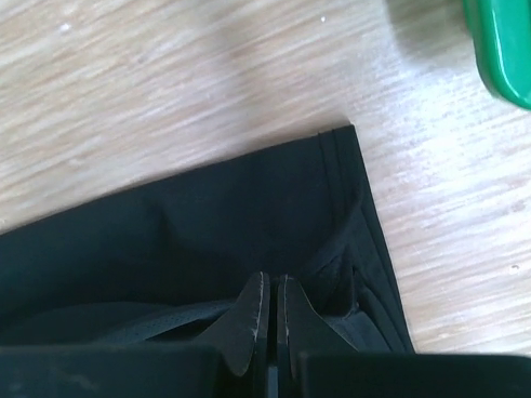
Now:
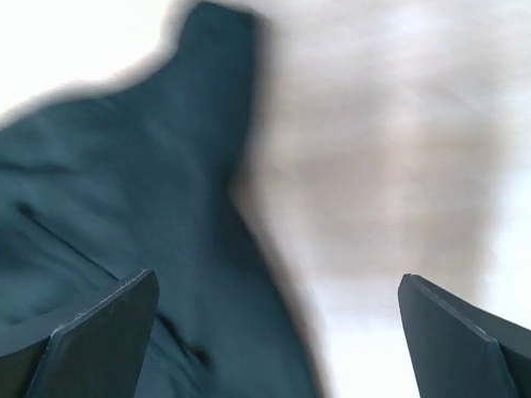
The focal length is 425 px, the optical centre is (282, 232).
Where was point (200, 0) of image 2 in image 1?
out of view
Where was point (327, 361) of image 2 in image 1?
out of view
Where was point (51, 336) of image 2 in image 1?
on the gripper
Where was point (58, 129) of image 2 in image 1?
out of view
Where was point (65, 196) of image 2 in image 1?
out of view
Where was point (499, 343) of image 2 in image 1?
on the gripper
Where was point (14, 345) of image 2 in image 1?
on the gripper
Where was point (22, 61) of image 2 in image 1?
out of view
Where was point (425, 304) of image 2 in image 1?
on the gripper
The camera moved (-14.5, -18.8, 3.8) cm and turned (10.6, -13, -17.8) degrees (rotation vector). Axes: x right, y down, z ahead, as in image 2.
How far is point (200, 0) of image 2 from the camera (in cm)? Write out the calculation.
Match in image 1: out of view, so can't triangulate
Estimated depth ≈ 16.6 cm
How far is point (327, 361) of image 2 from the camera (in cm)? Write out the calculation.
Match in image 1: out of view, so can't triangulate
Estimated depth ≈ 18.2 cm
